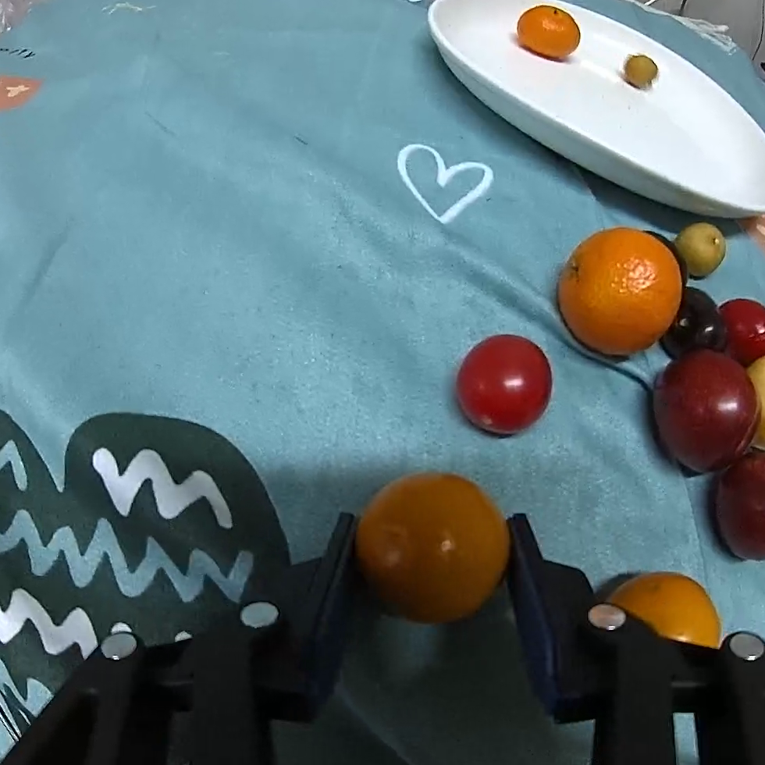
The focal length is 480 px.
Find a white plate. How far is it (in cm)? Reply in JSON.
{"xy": [680, 142], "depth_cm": 25.6}
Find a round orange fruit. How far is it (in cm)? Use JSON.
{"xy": [546, 29], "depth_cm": 24.6}
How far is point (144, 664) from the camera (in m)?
0.062
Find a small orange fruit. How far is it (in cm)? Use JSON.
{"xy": [432, 536], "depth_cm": 9.9}
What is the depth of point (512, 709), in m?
0.113
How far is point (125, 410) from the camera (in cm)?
12.4
